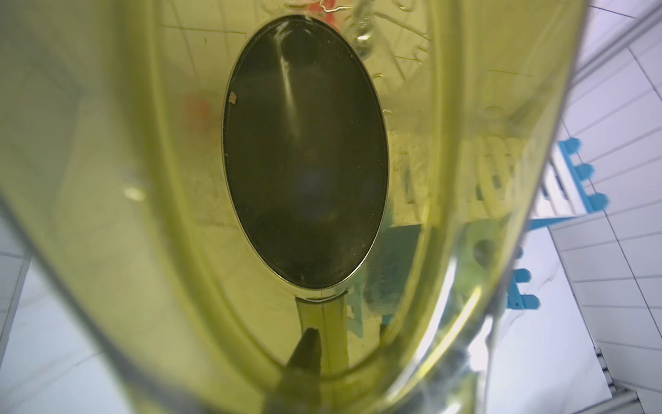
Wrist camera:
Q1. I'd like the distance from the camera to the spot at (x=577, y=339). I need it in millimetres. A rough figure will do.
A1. 563 mm

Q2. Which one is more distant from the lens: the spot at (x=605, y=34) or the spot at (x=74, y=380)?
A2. The spot at (x=605, y=34)

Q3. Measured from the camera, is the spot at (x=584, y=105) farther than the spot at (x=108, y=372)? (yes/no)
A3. Yes

